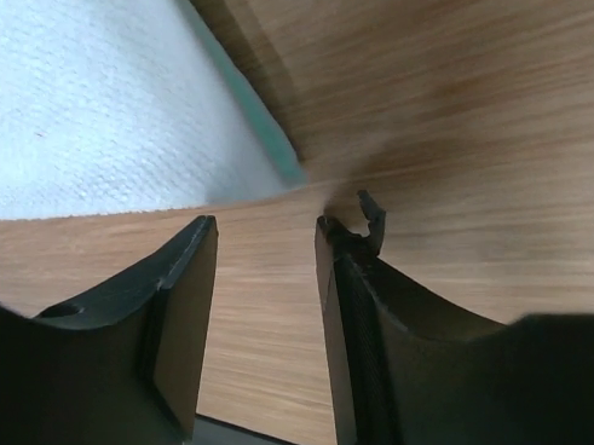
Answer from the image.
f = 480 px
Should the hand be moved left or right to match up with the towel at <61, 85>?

left

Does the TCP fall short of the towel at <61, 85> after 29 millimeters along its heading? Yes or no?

yes

